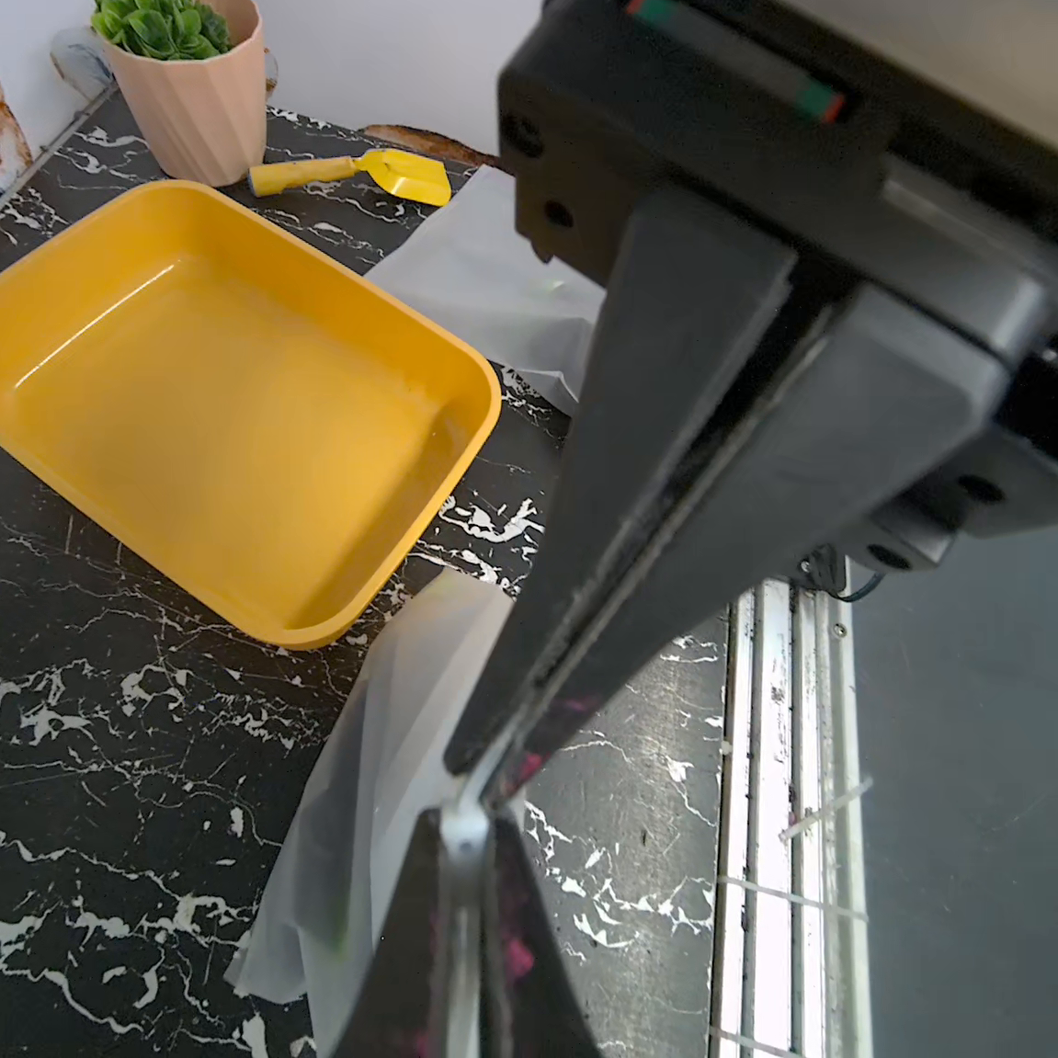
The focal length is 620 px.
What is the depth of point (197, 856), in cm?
35.4
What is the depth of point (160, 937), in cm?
33.5
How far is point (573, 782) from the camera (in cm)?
40.0
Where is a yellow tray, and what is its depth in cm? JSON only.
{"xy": [221, 393], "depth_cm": 49.1}
